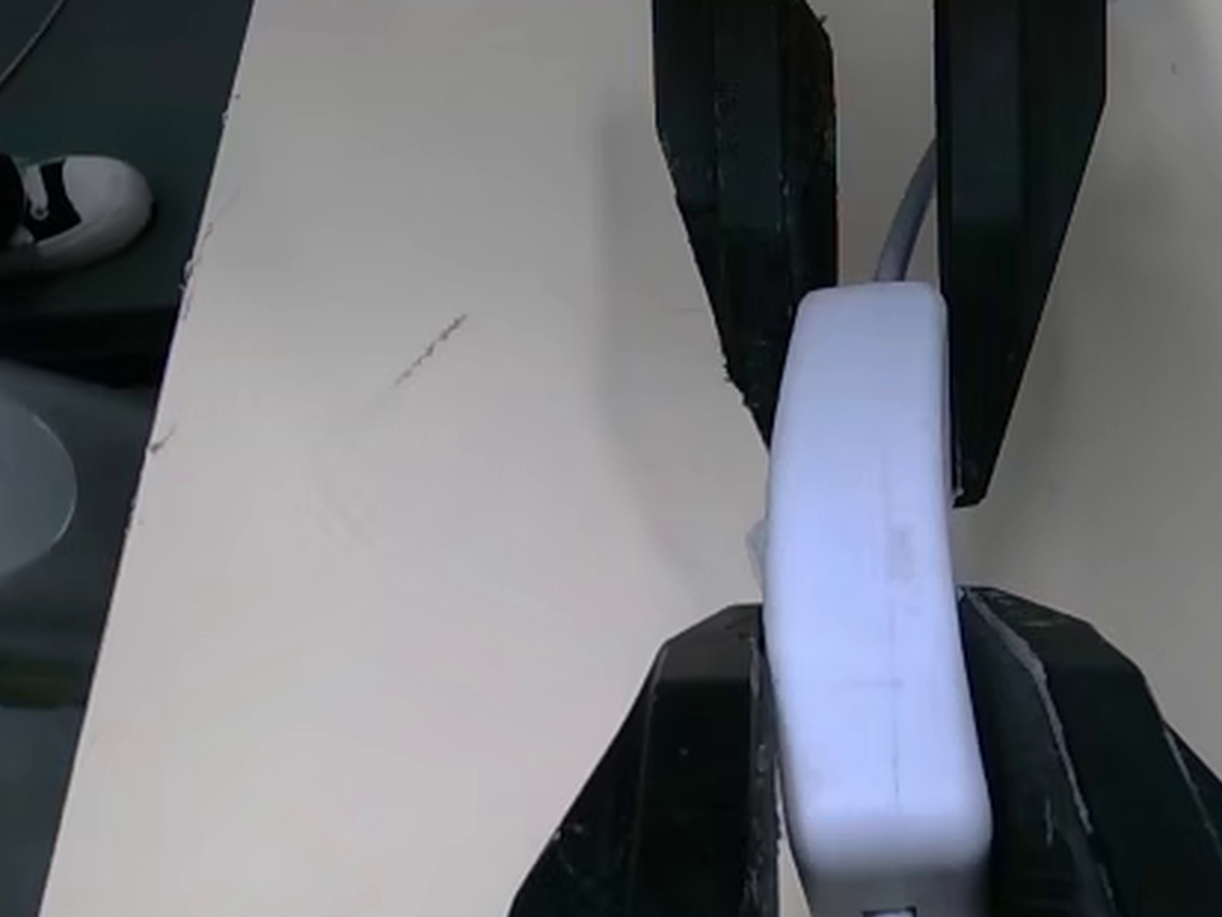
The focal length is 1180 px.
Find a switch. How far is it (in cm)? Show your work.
Location: (867, 621)
Endpoints: (767, 634), (956, 616)
Size in pixels = √((956 − 767)² + (634 − 616)²) = 190 px
True size ≈ 1.3 cm
Depth = focal length × true size / size in pixels = 1180 × 1.3 / 190 = 8.1 cm
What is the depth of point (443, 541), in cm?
17.7
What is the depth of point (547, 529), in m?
0.18
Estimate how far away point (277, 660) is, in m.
0.17
